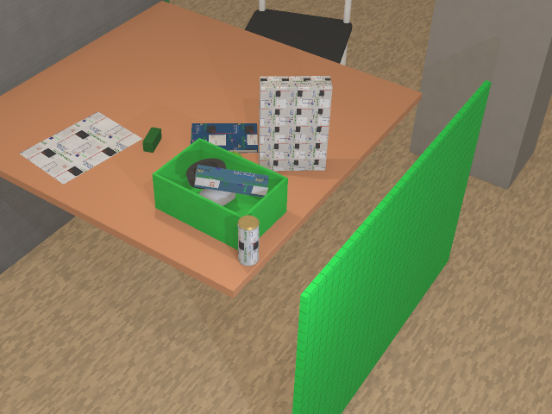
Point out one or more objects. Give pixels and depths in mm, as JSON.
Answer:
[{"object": "book", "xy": [228, 135], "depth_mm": 2422}, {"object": "block", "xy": [152, 140], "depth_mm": 2352}]

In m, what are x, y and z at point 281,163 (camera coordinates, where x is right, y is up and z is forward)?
(0.016, 0.126, 2.299)

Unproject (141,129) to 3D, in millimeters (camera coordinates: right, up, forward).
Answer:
(-414, 238, 2452)

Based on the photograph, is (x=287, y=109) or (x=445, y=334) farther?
(x=445, y=334)

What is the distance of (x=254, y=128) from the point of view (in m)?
2.452

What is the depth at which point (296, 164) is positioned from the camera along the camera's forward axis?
7.561ft

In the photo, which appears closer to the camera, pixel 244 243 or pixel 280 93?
pixel 244 243

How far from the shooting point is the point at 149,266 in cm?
295.5

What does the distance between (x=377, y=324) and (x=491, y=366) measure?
0.485m

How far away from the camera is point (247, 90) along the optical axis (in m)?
2.634

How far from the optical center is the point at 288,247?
3.054 metres

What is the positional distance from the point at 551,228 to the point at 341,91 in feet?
3.717

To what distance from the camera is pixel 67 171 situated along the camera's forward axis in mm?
2291

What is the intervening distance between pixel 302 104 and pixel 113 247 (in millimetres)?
1184

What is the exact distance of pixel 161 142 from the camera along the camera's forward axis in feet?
7.892

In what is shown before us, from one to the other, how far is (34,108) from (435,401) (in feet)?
5.200

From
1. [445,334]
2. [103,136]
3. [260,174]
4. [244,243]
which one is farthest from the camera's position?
[445,334]

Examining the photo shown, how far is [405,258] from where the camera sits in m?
2.430
